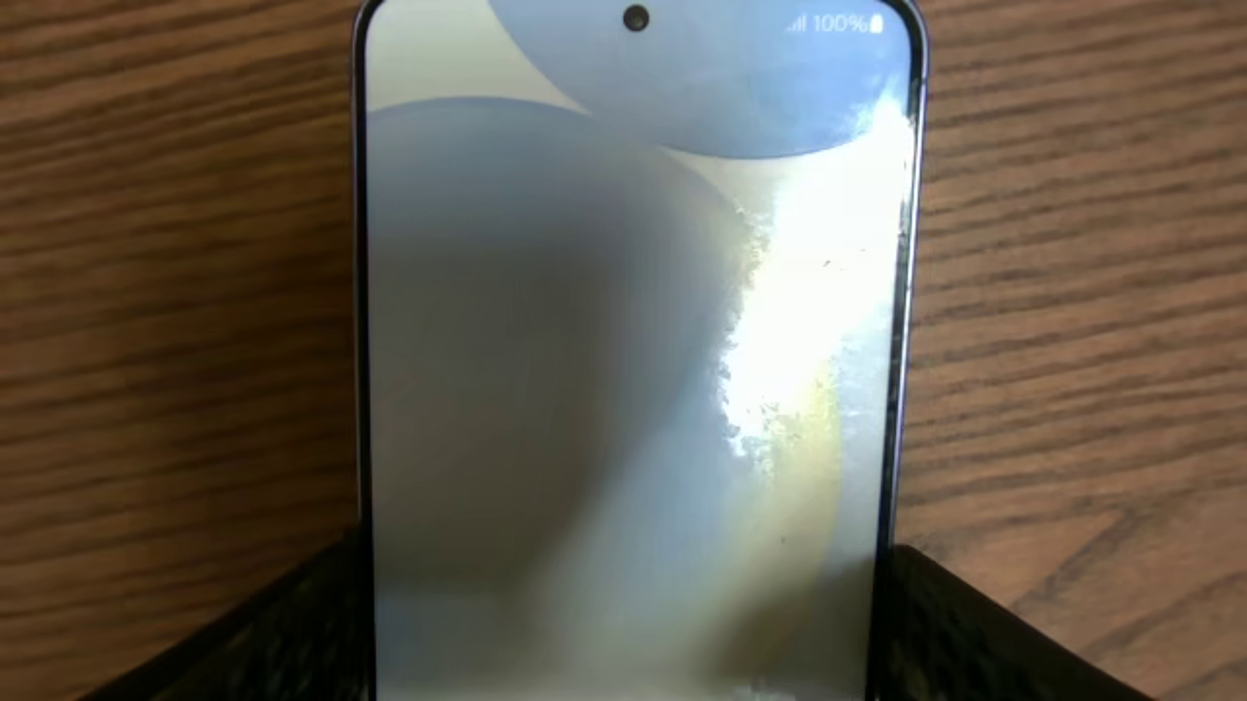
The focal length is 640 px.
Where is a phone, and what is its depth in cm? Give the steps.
Location: (638, 158)
Opposite edges: (359, 350), (905, 350)
Apparent size = 905 - 359 = 546 px
True size ~ 7.2 cm
Depth = focal length * true size / apparent size = 640 * 7.2 / 546 = 8.4 cm
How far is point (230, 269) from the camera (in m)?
0.09
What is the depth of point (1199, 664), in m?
0.10
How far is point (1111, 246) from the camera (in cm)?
9.5
